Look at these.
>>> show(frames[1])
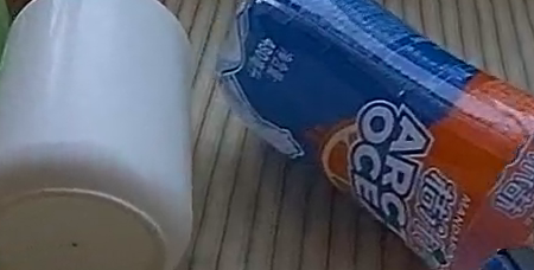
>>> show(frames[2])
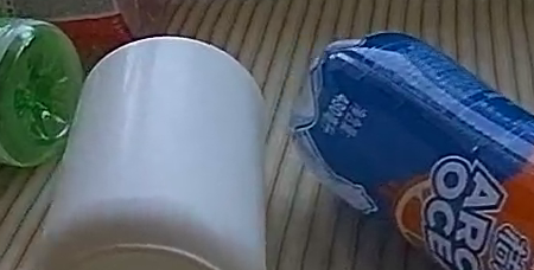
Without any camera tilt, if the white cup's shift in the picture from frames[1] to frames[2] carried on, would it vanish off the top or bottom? bottom
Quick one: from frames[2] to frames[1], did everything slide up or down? up
